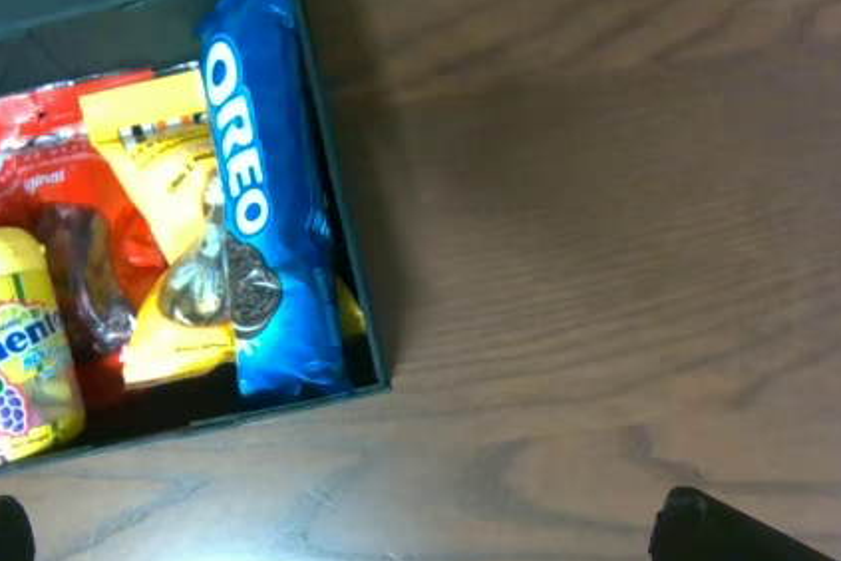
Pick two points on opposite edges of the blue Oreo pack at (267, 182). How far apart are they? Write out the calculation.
True span ≈ 3.7 cm
Edge pixels: (225, 187), (319, 176)
Span in pixels = √((319 − 225)² + (187 − 176)²) = 95 px
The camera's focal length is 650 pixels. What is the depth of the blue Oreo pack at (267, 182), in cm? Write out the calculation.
Depth = focal length × true span / span in pixels = 650 × 3.7 / 95 = 25.3 cm
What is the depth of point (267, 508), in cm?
32.0
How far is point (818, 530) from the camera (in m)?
0.30
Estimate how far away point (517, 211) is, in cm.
32.6
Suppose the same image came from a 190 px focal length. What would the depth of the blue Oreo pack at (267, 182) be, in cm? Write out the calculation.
Depth = focal length × true span / span in pixels = 190 × 3.7 / 95 = 7.4 cm
